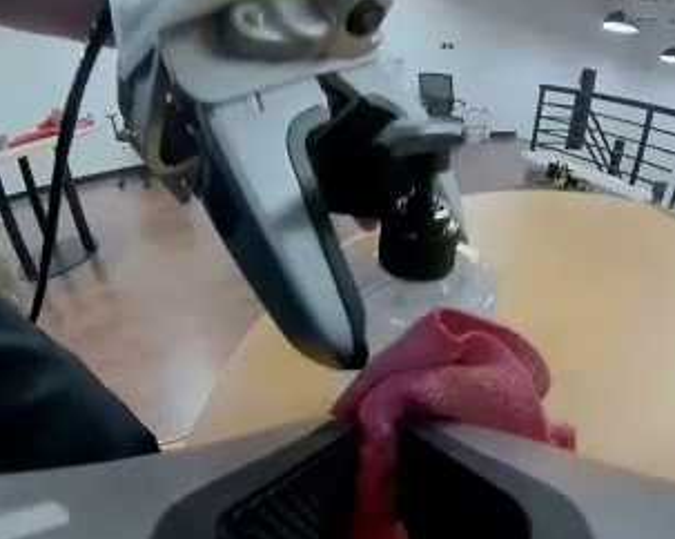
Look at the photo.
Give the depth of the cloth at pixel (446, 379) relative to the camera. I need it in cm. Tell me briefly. Looks like 10.1 centimeters.
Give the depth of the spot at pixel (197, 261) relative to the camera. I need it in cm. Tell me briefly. Looks like 191.8 centimeters.
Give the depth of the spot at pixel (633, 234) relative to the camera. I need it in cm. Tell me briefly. Looks like 41.4 centimeters.
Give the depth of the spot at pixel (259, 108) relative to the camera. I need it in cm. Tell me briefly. Looks like 9.0 centimeters.
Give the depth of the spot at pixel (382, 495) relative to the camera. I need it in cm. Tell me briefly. Looks like 9.7 centimeters.
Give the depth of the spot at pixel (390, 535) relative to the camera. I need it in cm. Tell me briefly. Looks like 9.3 centimeters.
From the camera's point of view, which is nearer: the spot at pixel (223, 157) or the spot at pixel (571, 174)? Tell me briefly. Closer: the spot at pixel (223, 157)
